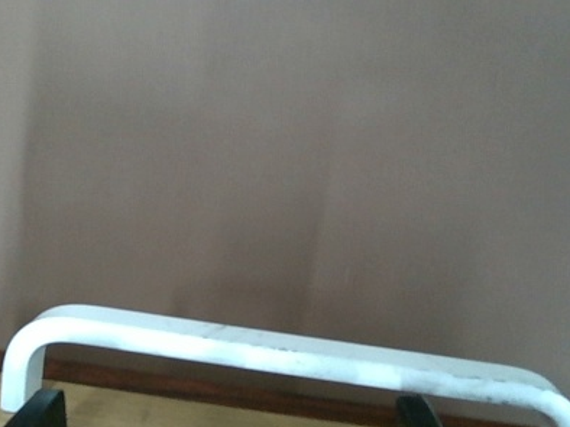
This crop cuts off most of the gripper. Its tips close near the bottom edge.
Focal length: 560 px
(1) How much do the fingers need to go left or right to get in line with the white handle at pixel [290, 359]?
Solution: Maybe 1.7 centimeters right.
